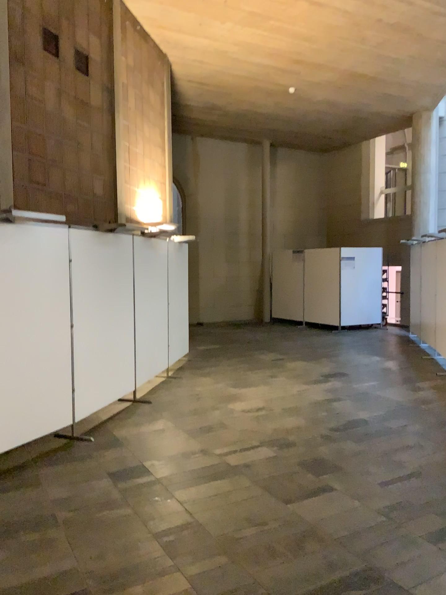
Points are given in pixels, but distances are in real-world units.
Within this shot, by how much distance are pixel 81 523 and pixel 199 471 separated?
3.18 feet

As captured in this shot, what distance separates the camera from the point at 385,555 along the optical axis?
2666 mm

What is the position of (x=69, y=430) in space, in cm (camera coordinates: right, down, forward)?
(-139, 126, 449)

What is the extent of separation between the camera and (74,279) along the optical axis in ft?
15.0

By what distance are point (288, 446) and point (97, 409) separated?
6.44 ft

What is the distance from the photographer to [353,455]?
396 cm

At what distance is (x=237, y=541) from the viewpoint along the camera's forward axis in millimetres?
2795

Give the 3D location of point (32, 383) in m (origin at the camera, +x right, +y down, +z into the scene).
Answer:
(-1.58, 0.77, 4.12)

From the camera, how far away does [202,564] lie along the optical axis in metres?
2.59

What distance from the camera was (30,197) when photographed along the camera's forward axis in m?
4.39

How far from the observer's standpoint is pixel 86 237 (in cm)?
474

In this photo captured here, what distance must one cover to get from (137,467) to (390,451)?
6.73 ft

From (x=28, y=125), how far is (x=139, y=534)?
3.46 metres

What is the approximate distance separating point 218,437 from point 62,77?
12.4 feet

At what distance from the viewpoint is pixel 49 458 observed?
12.9ft

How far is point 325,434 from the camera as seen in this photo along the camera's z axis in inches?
174

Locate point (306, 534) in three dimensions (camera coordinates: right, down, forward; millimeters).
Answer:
(491, 1413, 2865)
